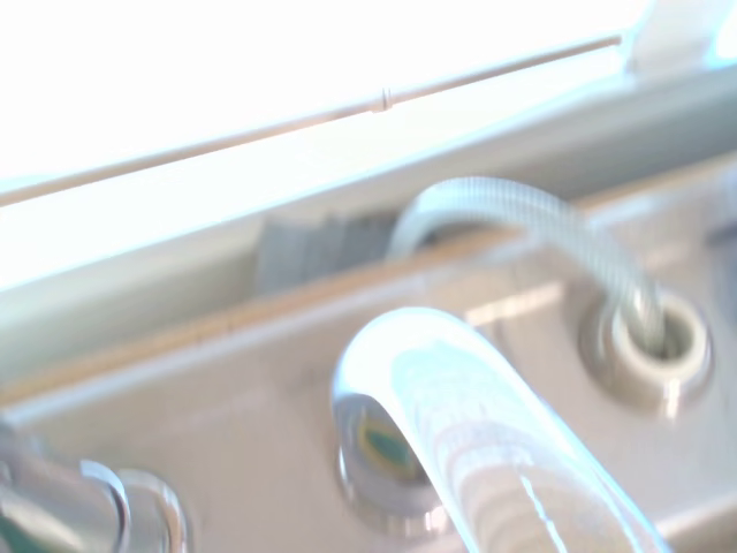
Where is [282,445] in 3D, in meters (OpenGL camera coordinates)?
(-0.045, -0.078, -0.329)

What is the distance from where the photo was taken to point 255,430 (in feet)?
1.090

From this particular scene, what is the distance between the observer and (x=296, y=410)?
1.101 feet

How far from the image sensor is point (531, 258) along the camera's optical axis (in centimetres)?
36.3

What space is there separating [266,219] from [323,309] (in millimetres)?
100

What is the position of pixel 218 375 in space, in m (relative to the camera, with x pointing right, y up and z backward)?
(-0.079, -0.047, -0.341)

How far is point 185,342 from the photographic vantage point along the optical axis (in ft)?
1.127

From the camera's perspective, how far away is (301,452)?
32.8 cm

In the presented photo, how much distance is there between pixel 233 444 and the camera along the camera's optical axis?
329mm

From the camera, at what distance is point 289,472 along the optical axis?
0.325 meters

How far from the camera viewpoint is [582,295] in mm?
358

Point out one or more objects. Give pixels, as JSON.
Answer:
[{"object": "handle", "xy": [60, 507]}]
